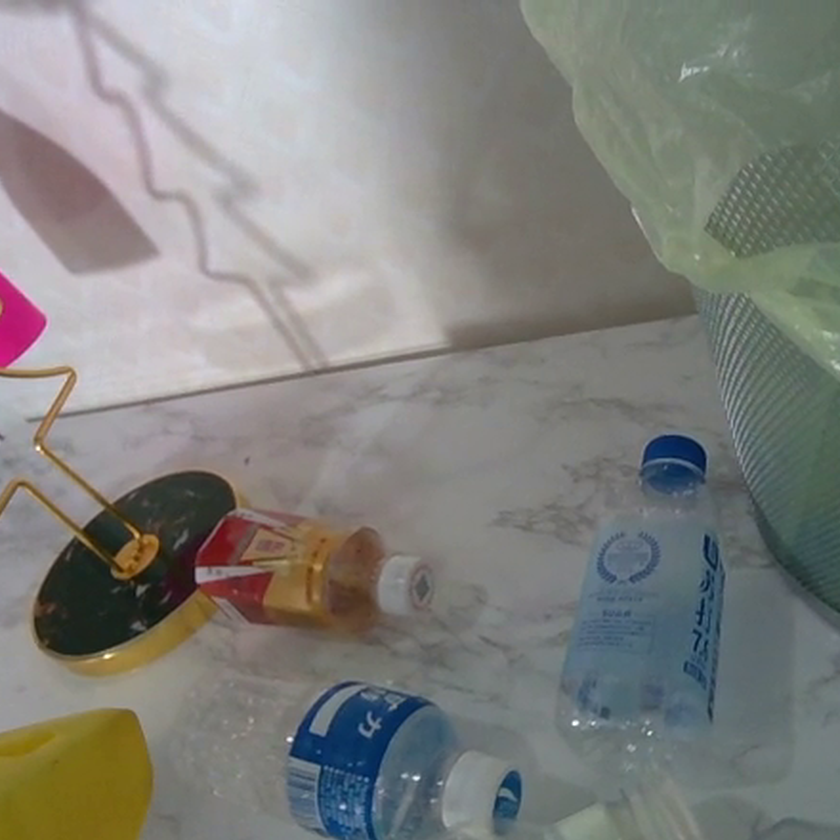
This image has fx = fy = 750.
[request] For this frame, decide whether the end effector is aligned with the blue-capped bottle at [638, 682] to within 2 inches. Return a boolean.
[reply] false
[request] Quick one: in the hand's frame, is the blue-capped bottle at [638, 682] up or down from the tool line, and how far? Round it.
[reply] down: 0.12 metres
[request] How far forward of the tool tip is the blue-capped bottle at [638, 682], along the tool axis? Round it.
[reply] 0.16 metres
